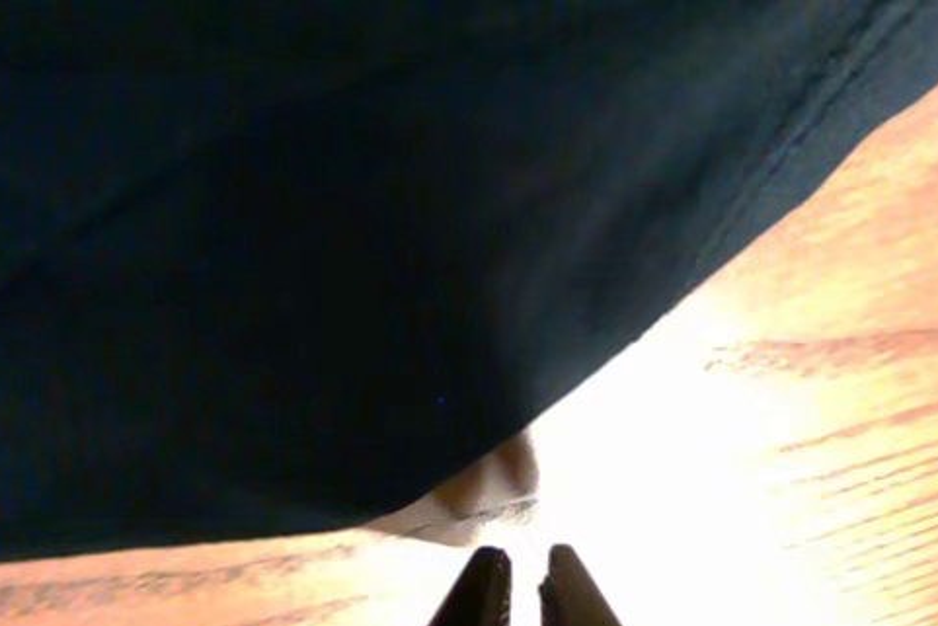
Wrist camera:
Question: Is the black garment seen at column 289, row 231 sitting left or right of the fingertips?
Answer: left

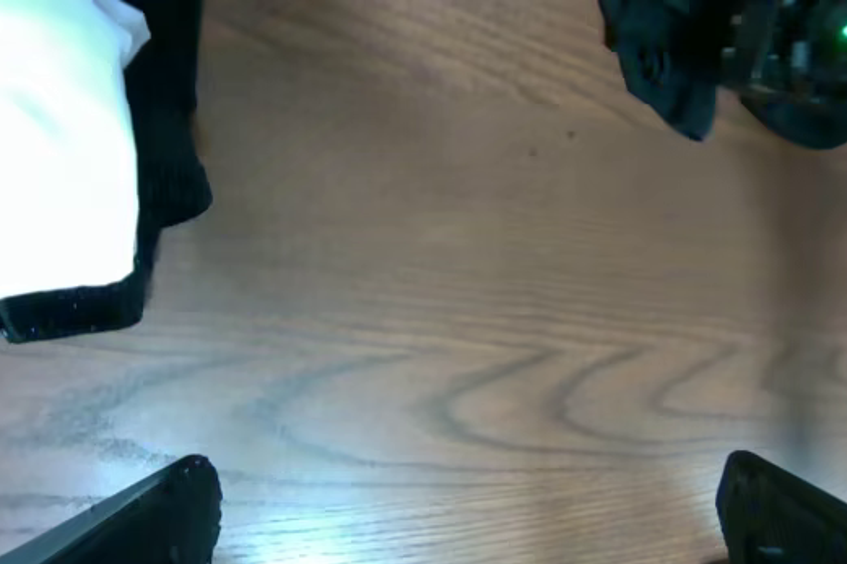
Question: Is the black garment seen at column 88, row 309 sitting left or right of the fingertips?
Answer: left

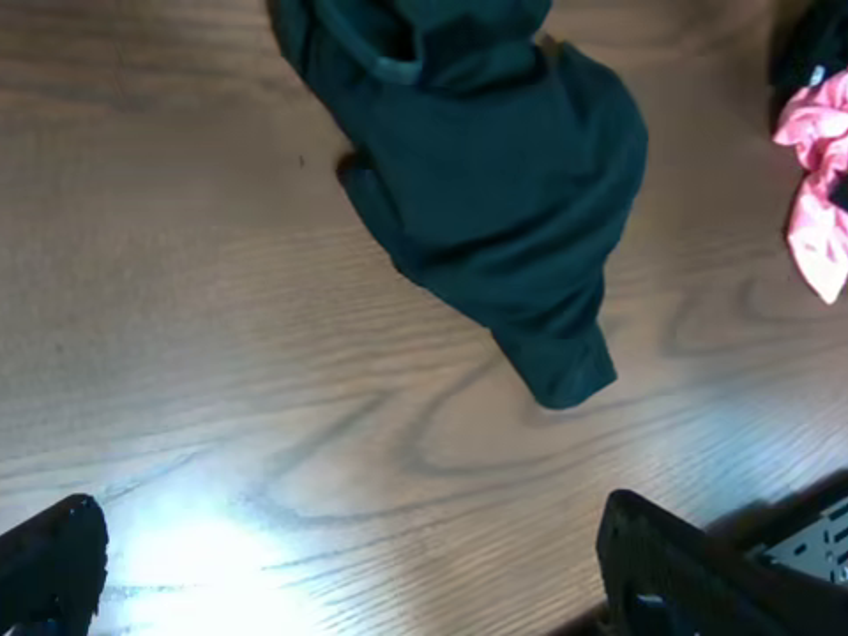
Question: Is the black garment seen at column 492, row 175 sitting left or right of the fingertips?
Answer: right

